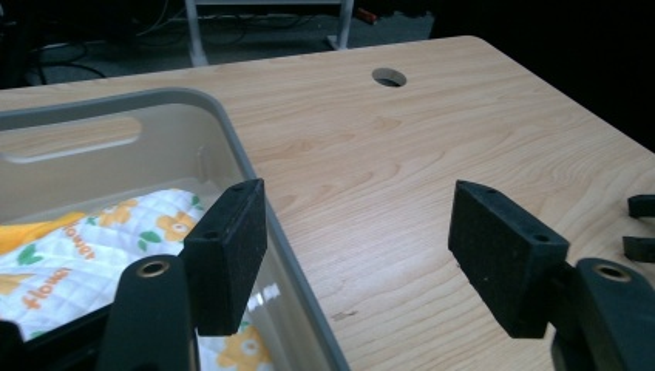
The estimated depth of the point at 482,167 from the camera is 36.3 cm.
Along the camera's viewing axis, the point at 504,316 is 7.6 cm out.
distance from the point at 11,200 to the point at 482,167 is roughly 41.2 cm
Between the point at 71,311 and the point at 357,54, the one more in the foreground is the point at 71,311.
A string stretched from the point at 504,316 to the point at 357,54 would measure 47.1 cm.
